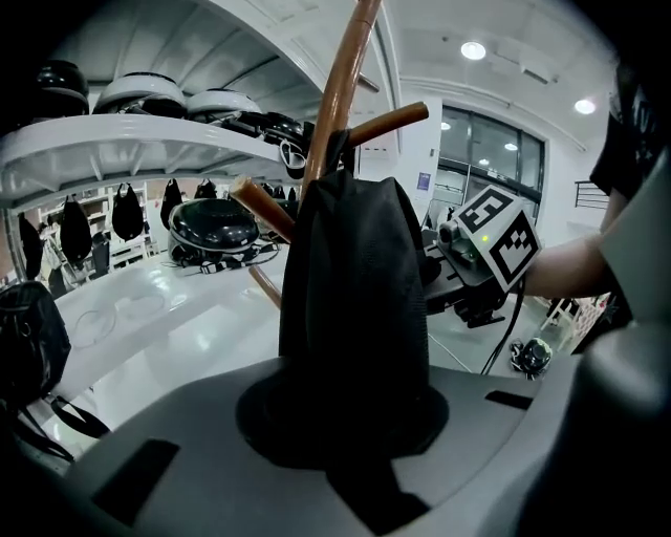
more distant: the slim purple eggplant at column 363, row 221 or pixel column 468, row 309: not found
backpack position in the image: column 356, row 294
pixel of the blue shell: not found
